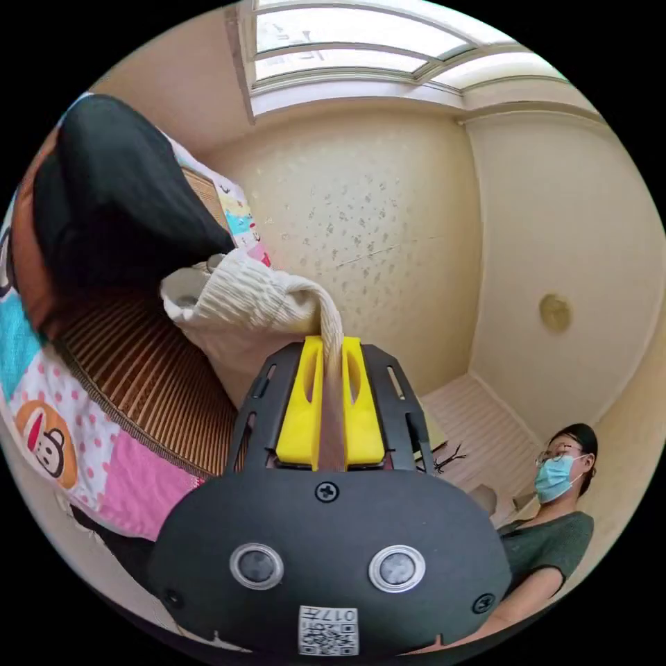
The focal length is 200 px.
### How far is point (417, 268) from me, looking through this camera?
Around 7.0 feet.

### Ranking point (429, 368) and point (394, 264) by distance from the camera, which comes out farther?
Point (429, 368).

### At what distance from the camera does point (420, 191) appear?
Around 5.4 feet.

### Give me the depth of point (449, 472).
Around 7.4 feet.

### At what distance from the camera does point (320, 261) appear?
Around 6.2 feet.

### What is the distance between the camera and point (361, 326)?
Around 7.8 feet.

